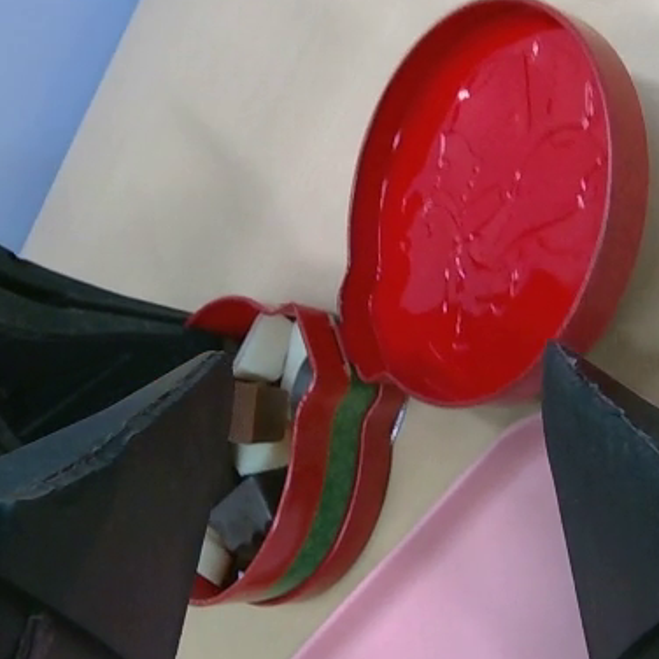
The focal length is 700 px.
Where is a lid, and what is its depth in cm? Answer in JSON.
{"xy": [502, 184], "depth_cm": 19.3}
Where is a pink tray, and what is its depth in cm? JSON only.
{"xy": [470, 605], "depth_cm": 19.9}
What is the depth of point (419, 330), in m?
0.212
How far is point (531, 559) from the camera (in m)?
0.189
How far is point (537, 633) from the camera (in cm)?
18.3
